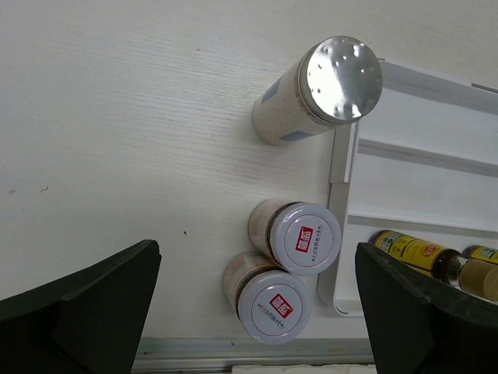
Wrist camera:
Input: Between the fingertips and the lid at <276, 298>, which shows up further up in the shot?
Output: The fingertips are further up in the shot.
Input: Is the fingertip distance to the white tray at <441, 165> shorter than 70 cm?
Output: yes
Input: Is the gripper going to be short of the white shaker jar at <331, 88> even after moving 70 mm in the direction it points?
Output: yes
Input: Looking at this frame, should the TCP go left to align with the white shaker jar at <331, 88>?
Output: no
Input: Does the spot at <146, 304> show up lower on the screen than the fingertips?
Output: Yes.
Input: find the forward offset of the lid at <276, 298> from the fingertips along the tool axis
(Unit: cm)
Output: 4.6 cm along the approach axis.
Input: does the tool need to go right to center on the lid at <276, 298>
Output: yes
